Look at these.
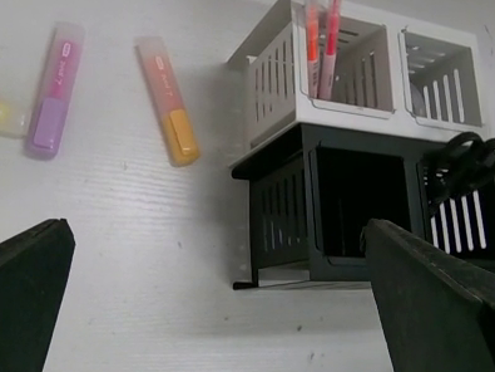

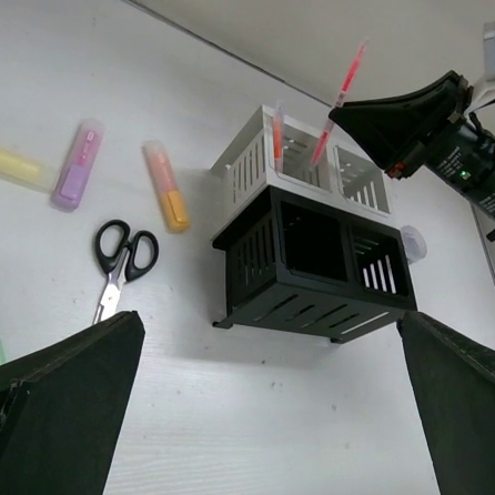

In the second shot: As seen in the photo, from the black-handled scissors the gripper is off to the right.
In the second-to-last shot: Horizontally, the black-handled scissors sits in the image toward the right.
